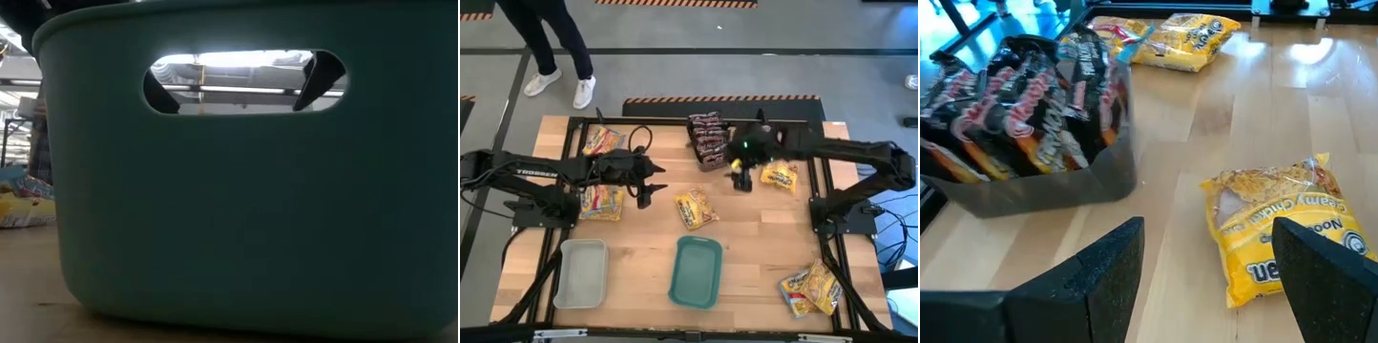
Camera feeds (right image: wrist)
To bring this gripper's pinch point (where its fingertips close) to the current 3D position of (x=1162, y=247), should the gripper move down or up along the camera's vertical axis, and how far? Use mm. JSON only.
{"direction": "down", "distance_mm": 48}

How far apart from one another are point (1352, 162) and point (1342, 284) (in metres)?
0.303

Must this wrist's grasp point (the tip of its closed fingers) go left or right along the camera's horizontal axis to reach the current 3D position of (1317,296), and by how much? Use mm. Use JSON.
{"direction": "right", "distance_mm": 21}

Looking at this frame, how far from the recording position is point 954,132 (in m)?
0.257

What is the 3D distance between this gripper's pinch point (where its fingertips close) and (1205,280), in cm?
16.4

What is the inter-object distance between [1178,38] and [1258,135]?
7.82 inches

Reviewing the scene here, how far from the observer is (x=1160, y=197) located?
0.315 m

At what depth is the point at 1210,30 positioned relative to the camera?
0.454 m

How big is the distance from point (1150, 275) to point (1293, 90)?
0.305 m

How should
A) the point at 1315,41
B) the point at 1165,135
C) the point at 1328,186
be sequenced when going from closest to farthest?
the point at 1328,186 < the point at 1165,135 < the point at 1315,41

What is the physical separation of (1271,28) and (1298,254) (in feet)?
1.737

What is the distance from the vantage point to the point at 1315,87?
39.4cm

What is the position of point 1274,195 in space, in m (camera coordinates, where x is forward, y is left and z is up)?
(0.255, -0.108, -0.020)

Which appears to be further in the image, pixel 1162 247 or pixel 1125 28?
pixel 1125 28

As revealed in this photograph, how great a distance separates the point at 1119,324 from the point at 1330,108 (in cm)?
38.7

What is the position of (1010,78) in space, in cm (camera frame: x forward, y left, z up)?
(29.9, 12.8, 8.6)

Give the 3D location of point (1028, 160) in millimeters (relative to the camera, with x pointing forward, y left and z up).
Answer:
(282, 105, 10)

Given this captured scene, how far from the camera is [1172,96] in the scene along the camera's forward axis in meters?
0.421

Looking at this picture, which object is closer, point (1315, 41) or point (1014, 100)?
point (1014, 100)

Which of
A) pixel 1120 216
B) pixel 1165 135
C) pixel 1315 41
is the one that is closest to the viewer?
pixel 1120 216

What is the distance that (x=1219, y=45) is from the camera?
453 millimetres

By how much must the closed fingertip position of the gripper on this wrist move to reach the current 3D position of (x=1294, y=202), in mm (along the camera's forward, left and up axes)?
(140, -101, -6)

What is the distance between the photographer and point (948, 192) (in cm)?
29.5

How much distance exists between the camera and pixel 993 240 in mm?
310

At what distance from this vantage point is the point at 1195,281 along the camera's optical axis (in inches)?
10.00

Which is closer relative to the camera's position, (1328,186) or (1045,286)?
(1045,286)

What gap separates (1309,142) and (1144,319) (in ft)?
0.841
